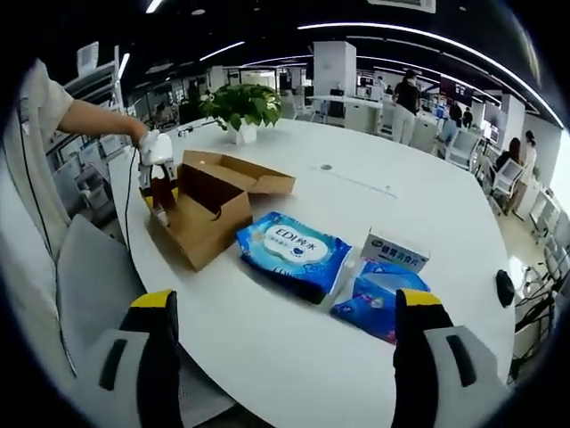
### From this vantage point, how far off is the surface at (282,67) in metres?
5.017 m

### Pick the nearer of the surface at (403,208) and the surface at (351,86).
The surface at (403,208)

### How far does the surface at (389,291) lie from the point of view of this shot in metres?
0.198 m

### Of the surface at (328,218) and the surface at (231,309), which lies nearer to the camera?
The surface at (231,309)

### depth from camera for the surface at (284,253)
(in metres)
0.279 m

